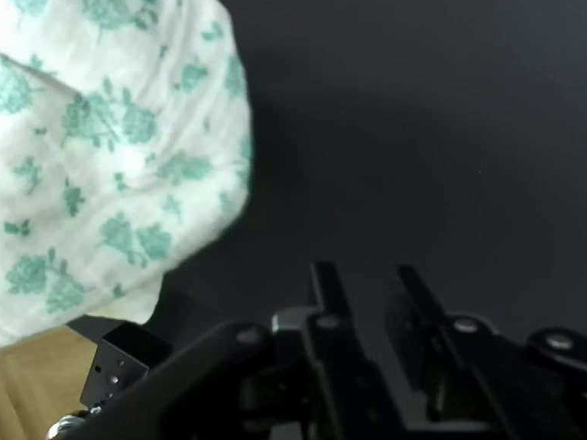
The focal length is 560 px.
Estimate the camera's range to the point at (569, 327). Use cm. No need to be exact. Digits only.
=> 34
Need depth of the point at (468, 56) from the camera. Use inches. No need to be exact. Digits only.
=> 13
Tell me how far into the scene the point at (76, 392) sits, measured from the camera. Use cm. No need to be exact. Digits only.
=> 149
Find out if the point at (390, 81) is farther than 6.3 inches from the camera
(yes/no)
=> Yes
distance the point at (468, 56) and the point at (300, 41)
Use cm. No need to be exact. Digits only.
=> 10
